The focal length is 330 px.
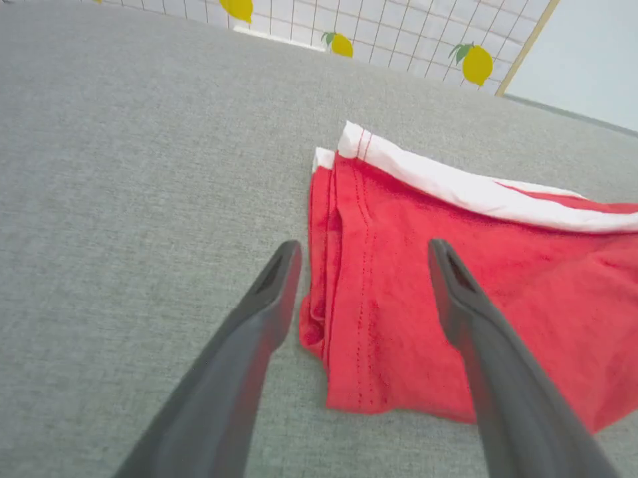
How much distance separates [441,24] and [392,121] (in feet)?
2.014

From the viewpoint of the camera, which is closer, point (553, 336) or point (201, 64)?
point (553, 336)

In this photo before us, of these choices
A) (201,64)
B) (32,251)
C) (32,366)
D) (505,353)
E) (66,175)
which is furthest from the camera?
(201,64)

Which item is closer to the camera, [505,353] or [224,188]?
[505,353]

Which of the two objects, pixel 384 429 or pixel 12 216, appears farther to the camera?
pixel 12 216

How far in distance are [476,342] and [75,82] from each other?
28.5 centimetres

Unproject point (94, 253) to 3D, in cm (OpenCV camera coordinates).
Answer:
(-10.3, 0.7, 15.8)

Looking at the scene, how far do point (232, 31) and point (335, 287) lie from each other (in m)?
0.281

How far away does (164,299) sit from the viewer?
0.492 feet

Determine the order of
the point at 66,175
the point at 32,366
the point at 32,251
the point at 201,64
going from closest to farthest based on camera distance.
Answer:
the point at 32,366 → the point at 32,251 → the point at 66,175 → the point at 201,64

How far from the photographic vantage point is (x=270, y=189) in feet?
0.626

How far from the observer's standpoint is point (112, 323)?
14.3 centimetres

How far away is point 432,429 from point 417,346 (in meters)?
0.036

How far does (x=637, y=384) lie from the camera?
5.25 inches

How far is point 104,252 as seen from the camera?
0.158 meters

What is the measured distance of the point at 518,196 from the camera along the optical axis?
17.9 centimetres

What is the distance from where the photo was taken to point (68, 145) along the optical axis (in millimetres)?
193

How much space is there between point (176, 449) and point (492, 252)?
165 millimetres

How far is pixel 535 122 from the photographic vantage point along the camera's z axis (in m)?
0.303

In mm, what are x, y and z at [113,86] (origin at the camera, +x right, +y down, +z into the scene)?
(-140, -104, 227)

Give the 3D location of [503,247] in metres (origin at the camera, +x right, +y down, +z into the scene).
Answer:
(0.101, 0.005, 0.170)

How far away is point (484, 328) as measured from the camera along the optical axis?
0.240 ft

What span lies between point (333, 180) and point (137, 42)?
0.214 m
